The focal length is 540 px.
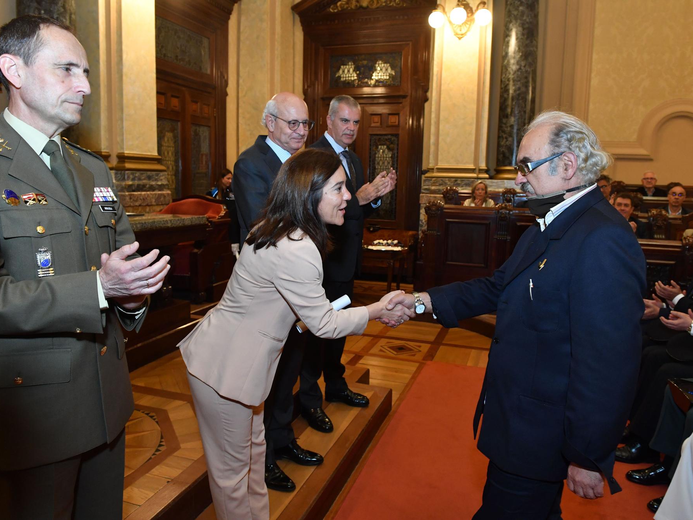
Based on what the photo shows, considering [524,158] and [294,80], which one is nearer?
[524,158]

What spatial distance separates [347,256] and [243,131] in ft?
20.6

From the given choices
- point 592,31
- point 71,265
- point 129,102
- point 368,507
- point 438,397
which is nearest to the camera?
point 71,265

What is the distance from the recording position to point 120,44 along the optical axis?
562cm

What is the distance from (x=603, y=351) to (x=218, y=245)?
525cm

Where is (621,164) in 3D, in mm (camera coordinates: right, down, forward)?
(4666, -1624, 9113)

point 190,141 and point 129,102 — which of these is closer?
point 129,102

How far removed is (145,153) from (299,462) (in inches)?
179

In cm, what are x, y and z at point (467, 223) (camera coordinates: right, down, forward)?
(146, -44, 647)

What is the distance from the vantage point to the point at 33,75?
1.37 meters

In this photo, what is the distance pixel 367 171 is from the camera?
9193mm

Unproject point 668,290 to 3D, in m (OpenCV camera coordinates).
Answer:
(2.25, 0.21, 3.75)

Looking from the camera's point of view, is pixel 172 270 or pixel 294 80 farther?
pixel 294 80

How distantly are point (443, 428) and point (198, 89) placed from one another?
631 centimetres

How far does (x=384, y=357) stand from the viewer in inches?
195

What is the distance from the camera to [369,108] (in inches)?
356

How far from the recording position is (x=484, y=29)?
778cm

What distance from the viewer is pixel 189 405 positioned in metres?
3.34

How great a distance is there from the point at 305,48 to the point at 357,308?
8.30 meters

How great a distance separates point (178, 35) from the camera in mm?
7381

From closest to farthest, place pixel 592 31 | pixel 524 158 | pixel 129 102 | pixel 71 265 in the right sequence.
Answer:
1. pixel 71 265
2. pixel 524 158
3. pixel 129 102
4. pixel 592 31

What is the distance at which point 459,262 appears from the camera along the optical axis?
21.4ft

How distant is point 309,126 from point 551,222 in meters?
1.47
